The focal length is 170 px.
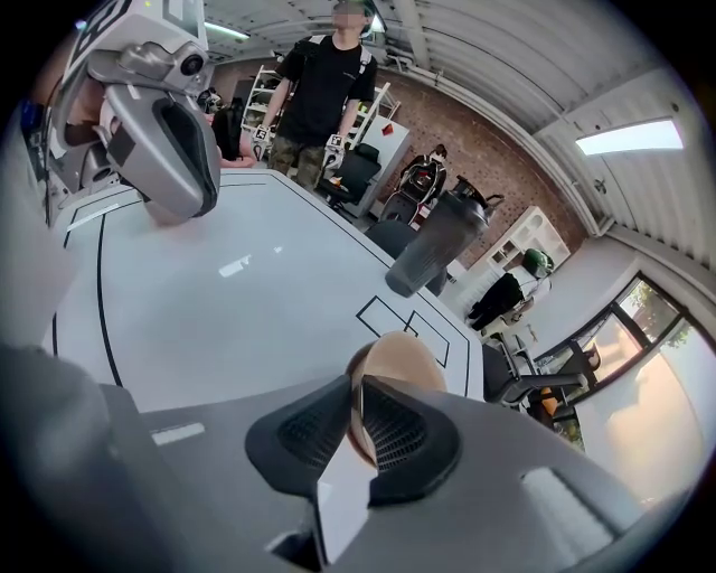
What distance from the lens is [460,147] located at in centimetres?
189.9

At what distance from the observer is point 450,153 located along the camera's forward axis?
2018mm

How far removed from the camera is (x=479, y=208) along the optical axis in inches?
7.72

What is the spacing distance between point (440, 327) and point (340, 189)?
2.095 meters

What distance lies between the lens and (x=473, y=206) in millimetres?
196

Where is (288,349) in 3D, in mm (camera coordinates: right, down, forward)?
(-72, 60, 162)

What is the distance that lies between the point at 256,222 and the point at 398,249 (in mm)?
606

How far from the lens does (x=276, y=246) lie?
24.9 cm

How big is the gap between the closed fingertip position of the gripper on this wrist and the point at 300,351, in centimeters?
8.1

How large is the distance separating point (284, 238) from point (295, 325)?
0.163 metres

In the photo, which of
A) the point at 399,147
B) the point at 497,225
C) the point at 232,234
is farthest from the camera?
the point at 497,225

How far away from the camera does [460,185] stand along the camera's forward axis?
0.663 feet

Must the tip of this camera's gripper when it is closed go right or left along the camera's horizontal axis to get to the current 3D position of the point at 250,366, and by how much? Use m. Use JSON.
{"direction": "left", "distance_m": 0.092}

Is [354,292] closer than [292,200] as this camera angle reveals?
Yes

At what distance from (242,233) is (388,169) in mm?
2676

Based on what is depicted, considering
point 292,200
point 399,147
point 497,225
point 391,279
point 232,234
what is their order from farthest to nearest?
point 497,225 > point 399,147 > point 292,200 > point 391,279 > point 232,234

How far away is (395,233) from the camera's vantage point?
0.740 metres

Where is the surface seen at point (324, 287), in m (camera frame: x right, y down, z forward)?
(-0.048, -0.006, 0.243)

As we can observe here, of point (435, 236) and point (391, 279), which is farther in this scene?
point (391, 279)

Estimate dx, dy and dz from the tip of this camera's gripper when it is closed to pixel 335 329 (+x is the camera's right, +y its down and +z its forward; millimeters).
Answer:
(-21, -6, 99)

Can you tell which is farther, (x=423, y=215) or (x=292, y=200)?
(x=423, y=215)

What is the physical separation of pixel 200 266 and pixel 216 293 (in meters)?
0.049

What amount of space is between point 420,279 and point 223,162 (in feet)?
6.272

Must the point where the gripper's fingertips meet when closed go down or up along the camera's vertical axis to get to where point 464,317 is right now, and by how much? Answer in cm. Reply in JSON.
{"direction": "down", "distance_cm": 34.4}

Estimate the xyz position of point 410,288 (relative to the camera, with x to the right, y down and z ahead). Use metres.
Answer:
(0.096, -0.006, 0.303)

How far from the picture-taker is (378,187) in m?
2.404

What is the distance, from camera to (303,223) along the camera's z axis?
0.326m
